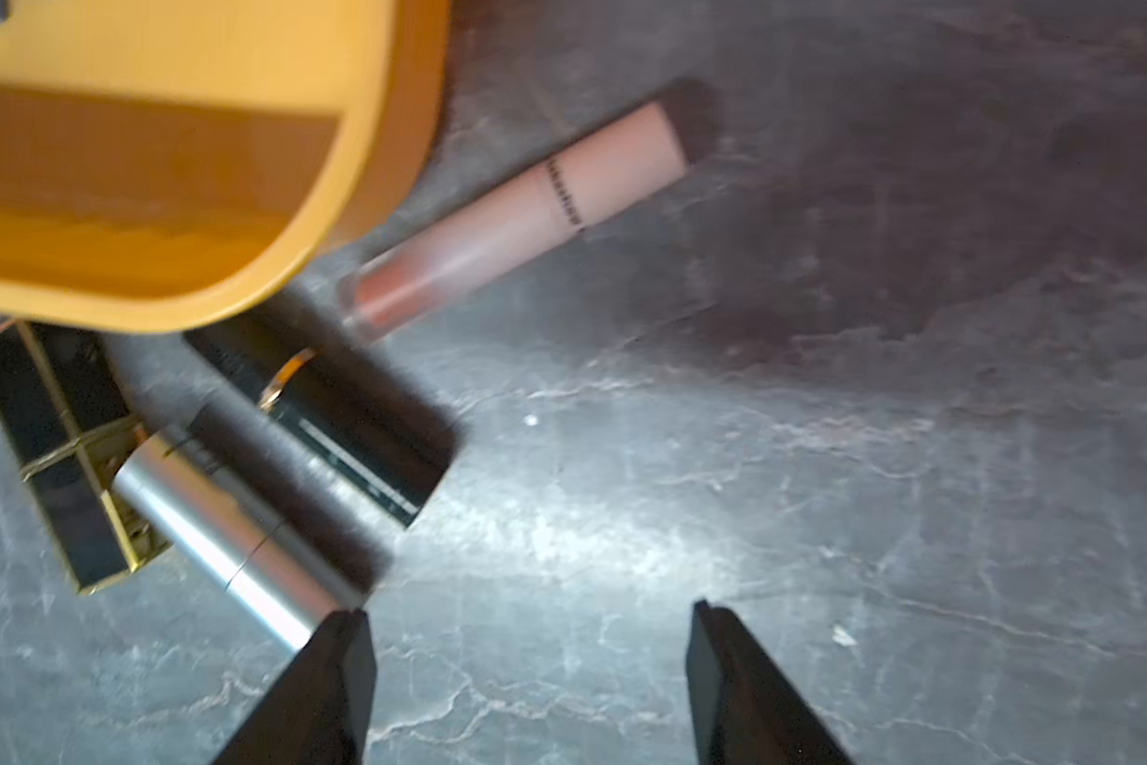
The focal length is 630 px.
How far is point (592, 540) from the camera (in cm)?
17.2
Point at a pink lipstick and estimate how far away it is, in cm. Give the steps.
Pixel: (522, 210)
Edges: (491, 191), (530, 259)
Size in the image = √((530 - 491)² + (259 - 191)²) = 78 px
True size ≈ 1.8 cm
Distance from the camera = focal length · true size / size in the image = 630 · 1.8 / 78 = 14.5 cm
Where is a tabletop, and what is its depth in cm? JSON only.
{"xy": [994, 426], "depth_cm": 15.1}
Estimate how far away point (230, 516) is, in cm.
17.2
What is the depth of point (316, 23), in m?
0.167
